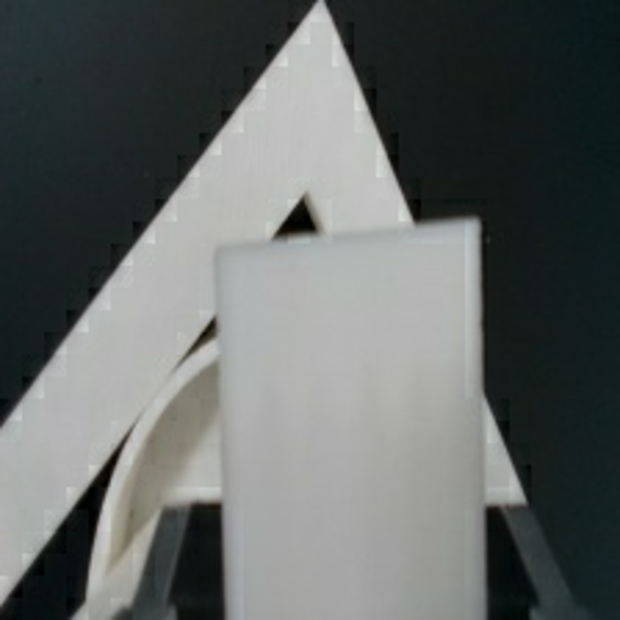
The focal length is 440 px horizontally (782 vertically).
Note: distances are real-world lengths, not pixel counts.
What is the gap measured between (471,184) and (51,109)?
13.8 centimetres

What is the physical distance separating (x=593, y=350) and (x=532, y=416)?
2.6 cm

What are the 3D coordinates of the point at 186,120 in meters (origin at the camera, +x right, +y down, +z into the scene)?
(-0.041, -0.033, 0.141)

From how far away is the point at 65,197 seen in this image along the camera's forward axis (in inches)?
5.47

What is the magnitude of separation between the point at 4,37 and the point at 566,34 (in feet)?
0.601

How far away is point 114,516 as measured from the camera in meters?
0.117

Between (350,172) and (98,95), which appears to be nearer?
(350,172)

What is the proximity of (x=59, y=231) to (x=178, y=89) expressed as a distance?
45mm

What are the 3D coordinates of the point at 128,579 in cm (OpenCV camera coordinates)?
(-4.9, 4.1, 11.5)

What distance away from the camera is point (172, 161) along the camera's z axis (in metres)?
0.141

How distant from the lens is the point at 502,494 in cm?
12.7

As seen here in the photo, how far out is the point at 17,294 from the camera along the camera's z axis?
0.139 meters

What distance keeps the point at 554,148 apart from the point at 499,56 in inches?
1.06

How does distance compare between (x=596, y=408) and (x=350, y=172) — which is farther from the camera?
(x=596, y=408)

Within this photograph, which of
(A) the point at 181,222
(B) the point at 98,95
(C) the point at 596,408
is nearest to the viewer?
(A) the point at 181,222

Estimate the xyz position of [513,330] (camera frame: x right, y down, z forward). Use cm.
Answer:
(7.1, 0.5, 15.5)

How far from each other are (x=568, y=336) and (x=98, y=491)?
0.165m

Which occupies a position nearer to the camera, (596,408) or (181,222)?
(181,222)

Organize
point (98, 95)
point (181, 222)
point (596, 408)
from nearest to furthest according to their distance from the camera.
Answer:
point (181, 222) < point (98, 95) < point (596, 408)

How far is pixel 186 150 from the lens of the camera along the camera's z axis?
0.141 metres

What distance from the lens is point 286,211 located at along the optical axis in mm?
116

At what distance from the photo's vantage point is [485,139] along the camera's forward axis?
150mm

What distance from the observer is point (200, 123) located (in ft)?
0.463
